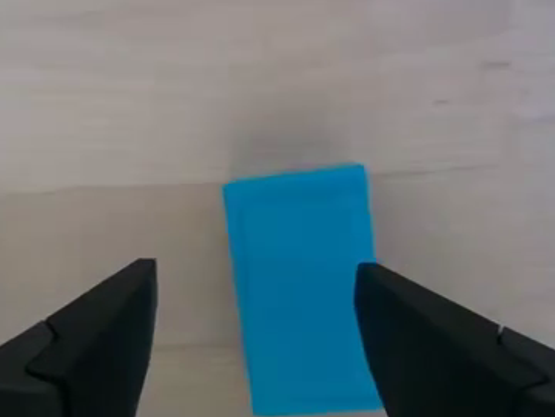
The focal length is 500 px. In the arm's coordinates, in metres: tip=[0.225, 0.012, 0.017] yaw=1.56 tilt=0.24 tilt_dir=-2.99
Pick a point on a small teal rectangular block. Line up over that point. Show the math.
Small teal rectangular block: at (298, 288)
Going straight down, the gripper lands at: (251, 265)
Error right in the image ≈ 0.011 m
Error up in the image ≈ -0.005 m
Image right, in the arm's axes = (cos(yaw), sin(yaw)) = (cos(1.56), sin(1.56)) = (0.011, 1.000)
Image up, in the arm's axes = (-sin(yaw), cos(yaw)) = (-1.000, 0.011)
Move = error right * image right + error up * image up = 0.011 * (0.011, 1.000) + (-0.005) * (-1.000, 0.011) = (0.005, 0.011) m
New position = tip + move = (0.225, 0.012) + (0.005, 0.011) = (0.230, 0.023) m
Distance to move = sqrt(0.005^2 + 0.011^2) = 0.012 m
Already lined up (within 0.02 m)? 0.012 < 0.02, so yes
